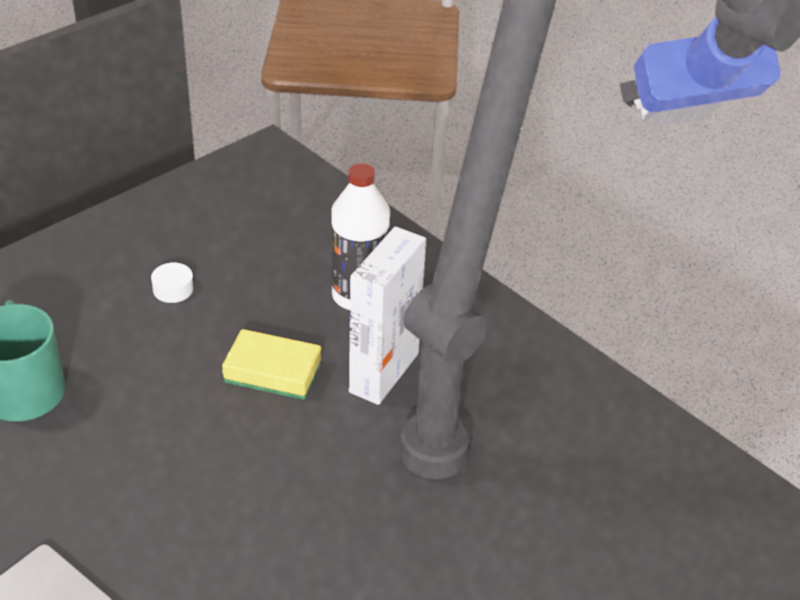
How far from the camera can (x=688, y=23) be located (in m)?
3.881

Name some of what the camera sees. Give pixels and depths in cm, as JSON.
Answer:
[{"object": "mug", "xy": [32, 373], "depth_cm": 129.3}, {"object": "bottle", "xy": [356, 228], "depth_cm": 139.6}]

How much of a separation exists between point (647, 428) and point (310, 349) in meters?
0.390

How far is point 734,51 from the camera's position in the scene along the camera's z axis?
3.562ft

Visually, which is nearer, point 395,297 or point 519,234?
point 395,297

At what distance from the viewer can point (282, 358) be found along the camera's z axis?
4.516ft

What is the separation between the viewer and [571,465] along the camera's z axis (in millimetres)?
1311

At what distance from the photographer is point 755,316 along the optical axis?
2855 millimetres

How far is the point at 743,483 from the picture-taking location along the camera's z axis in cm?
130.2

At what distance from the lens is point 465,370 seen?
4.633 feet

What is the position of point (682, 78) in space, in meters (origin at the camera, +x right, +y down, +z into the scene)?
(0.273, -0.214, 1.170)

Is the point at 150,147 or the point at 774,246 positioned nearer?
the point at 150,147

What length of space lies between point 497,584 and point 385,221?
444 mm

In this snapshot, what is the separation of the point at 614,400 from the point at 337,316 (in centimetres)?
34.6

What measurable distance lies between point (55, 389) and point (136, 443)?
0.371 feet

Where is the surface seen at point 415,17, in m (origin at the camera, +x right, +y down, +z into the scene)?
(0.037, -0.680, 2.919)

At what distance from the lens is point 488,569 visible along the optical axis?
120.7 centimetres

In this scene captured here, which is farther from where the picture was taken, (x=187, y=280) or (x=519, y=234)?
(x=519, y=234)
